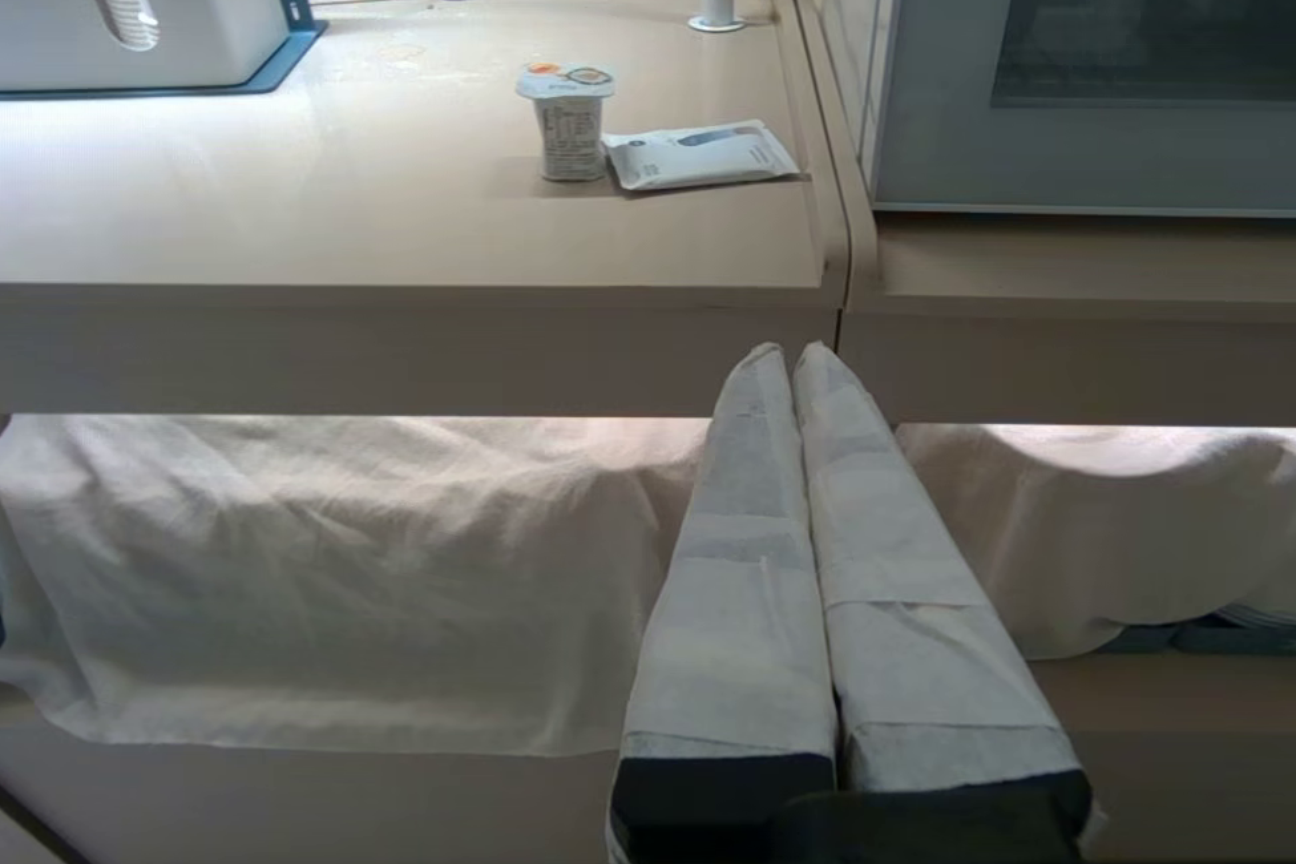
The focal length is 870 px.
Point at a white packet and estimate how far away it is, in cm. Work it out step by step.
Pixel: (730, 152)
Edges: (614, 164), (783, 147)
Apparent size = √((783 - 614)² + (164 - 147)²) = 170 px
Physical size ≈ 12.1 cm
Distance = focal length · physical size / apparent size = 870 · 12.1 / 170 = 61.9 cm
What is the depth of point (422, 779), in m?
0.857
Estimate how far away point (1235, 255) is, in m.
0.519
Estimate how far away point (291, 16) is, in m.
0.800
